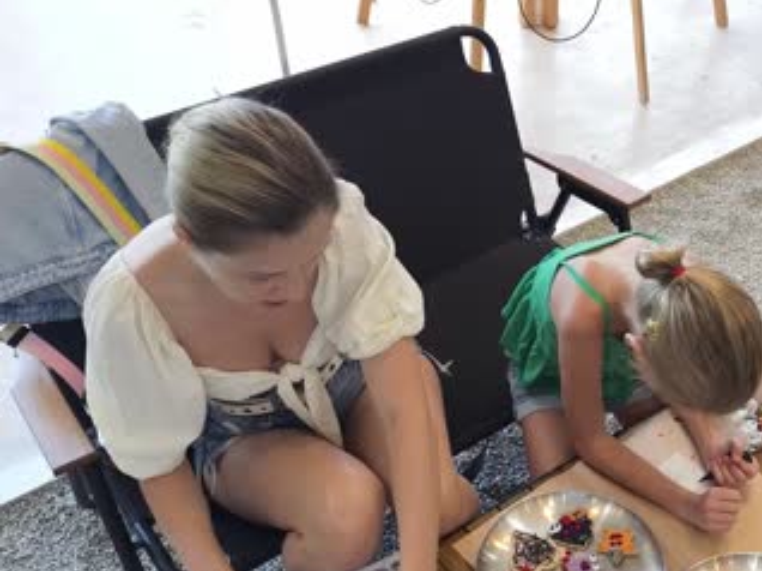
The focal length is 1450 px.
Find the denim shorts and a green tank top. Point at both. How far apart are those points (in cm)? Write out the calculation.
Denim shorts: at (267, 416), depth ≈ 195.9 cm
Green tank top: at (542, 327), depth ≈ 206.2 cm
Offset across the image ≈ 39.0 cm
Depth offset = 206.2 − 195.9 = 10.3 cm
Straight-line distance = √(offset across the image² + depth offset²) = √(39.0² + 10.3²) = 40.3 cm
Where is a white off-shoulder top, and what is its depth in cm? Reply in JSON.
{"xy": [180, 392], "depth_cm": 180.4}
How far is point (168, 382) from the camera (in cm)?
178.9
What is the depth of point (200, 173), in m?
1.61
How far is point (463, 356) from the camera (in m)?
2.26
